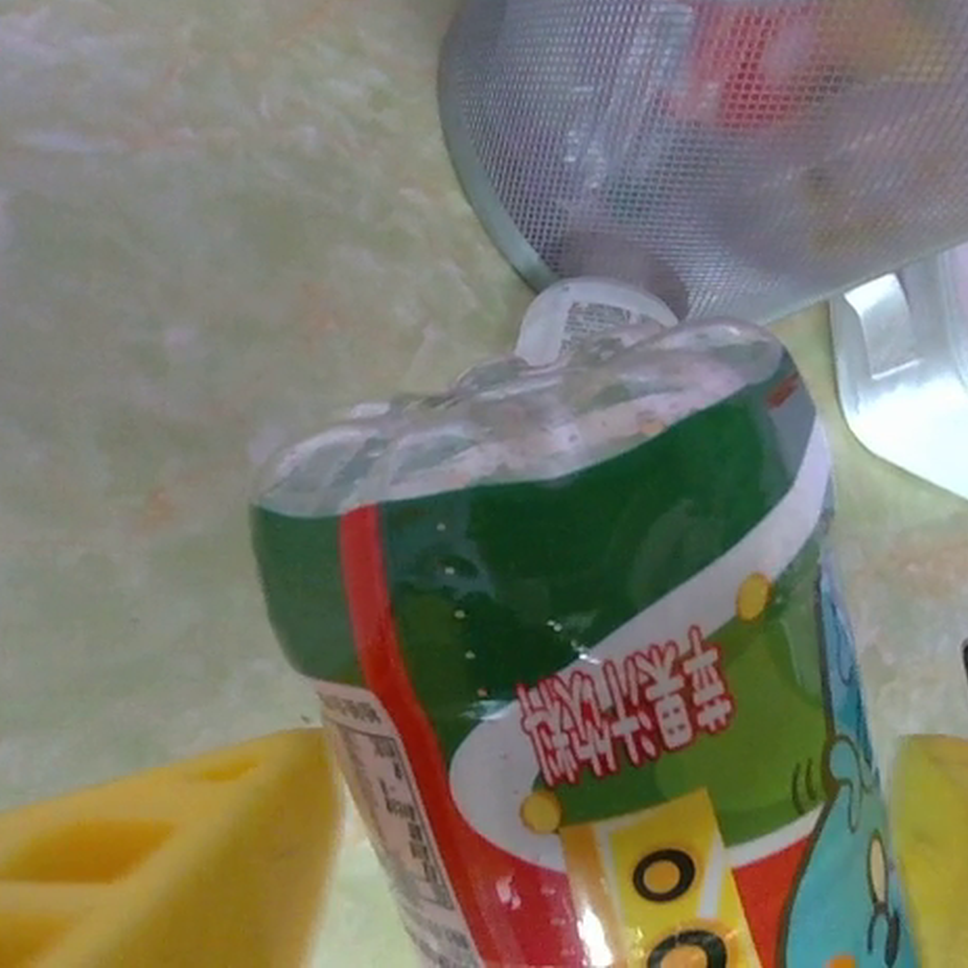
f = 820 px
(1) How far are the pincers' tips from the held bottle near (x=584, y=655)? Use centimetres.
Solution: 1.9 cm
